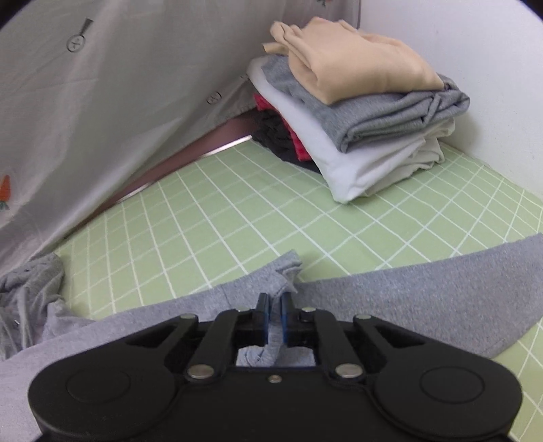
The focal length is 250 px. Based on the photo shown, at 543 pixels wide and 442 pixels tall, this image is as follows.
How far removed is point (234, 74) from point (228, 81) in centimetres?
1.8

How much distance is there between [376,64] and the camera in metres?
0.220

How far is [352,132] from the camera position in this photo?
0.241m

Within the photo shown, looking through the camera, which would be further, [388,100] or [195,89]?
[195,89]

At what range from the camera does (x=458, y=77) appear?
0.283m

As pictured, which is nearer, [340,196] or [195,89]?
[340,196]

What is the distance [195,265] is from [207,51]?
33.3 centimetres

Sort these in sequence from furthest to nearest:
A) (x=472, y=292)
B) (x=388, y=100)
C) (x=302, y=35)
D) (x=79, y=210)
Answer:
(x=79, y=210)
(x=302, y=35)
(x=388, y=100)
(x=472, y=292)

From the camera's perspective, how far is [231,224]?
0.303 meters

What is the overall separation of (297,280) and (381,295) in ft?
0.260

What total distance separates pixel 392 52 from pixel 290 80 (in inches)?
5.79

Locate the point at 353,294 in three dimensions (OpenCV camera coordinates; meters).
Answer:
(0.067, 0.052, 0.212)

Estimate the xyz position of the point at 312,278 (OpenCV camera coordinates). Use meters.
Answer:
(0.033, 0.040, 0.234)

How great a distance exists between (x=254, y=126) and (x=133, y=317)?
40.4cm

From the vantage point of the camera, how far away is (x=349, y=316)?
19.8cm

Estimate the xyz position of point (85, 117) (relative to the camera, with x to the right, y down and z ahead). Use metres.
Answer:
(-0.287, -0.177, 0.267)

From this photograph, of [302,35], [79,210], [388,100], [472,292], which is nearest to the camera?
[472,292]

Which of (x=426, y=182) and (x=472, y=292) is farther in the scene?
(x=426, y=182)

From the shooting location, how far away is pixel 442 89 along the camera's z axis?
0.251 metres

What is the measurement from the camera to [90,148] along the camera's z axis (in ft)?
0.997

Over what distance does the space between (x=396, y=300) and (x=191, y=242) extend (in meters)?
0.232

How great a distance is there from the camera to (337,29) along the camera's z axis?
0.278 metres

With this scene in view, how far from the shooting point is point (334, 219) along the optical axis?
11.22 inches
